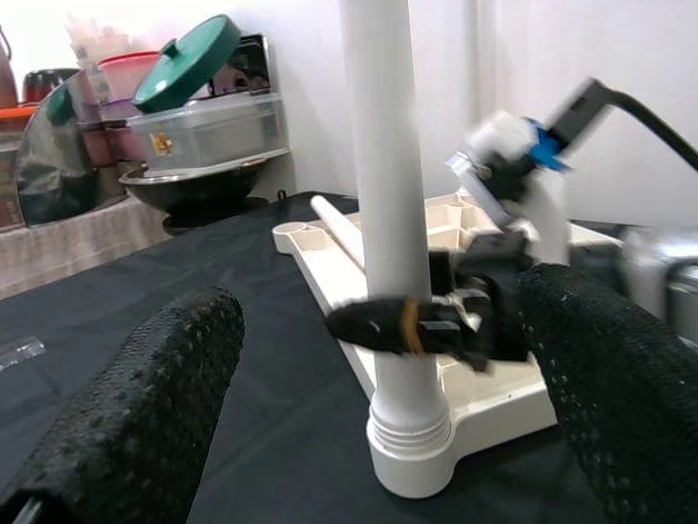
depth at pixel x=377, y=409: 27.0 cm
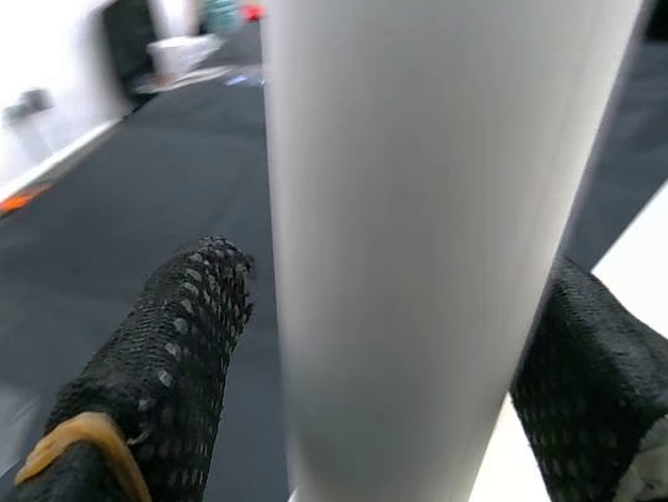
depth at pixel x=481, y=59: 4.4 cm
